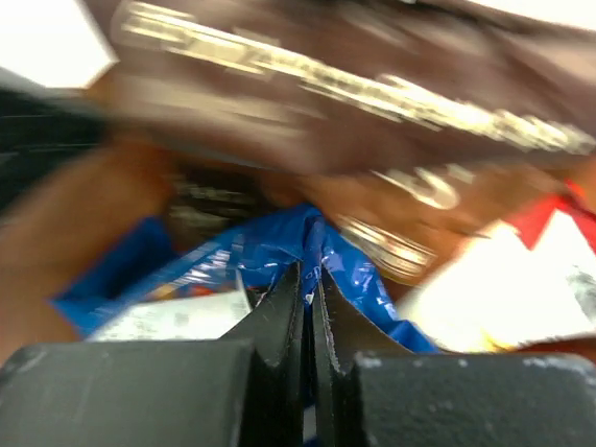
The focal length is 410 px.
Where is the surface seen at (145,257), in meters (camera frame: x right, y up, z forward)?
(-0.067, -0.015, 0.182)

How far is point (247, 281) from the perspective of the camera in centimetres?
16.8

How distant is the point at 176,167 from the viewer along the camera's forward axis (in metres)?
0.176

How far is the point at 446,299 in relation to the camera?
187 millimetres

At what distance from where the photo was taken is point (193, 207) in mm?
183

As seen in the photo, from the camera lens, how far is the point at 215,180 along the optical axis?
177 mm

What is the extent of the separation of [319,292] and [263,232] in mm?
60

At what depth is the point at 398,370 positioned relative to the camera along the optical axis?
32mm

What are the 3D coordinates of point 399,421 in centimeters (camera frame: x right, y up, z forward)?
(0.8, -1.5, 3.0)

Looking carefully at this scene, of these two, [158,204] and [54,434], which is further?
[158,204]

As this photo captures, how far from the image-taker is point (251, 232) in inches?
6.61

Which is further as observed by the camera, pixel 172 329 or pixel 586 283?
pixel 586 283

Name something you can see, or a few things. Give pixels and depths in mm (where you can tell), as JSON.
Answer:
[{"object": "red-white packet", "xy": [533, 280]}, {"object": "brown bag", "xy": [315, 93]}, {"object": "blue-white packet", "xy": [232, 265], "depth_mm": 168}]

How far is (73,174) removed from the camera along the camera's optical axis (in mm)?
140

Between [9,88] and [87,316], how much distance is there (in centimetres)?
9.5

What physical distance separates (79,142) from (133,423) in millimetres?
125

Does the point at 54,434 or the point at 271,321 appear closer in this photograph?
the point at 54,434

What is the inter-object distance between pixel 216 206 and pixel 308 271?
0.220 ft
